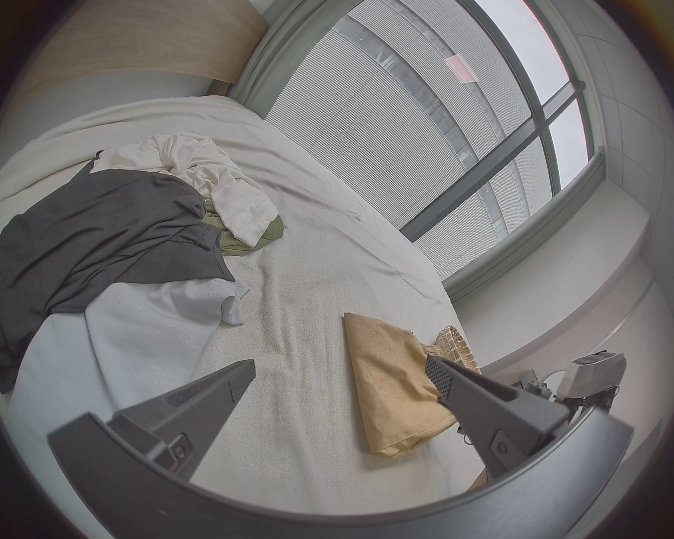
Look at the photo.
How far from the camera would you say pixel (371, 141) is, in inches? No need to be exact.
Approx. 40 inches.
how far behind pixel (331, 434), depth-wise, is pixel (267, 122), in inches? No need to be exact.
Approx. 28 inches.
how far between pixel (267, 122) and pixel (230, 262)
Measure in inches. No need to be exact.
Approx. 45 inches.
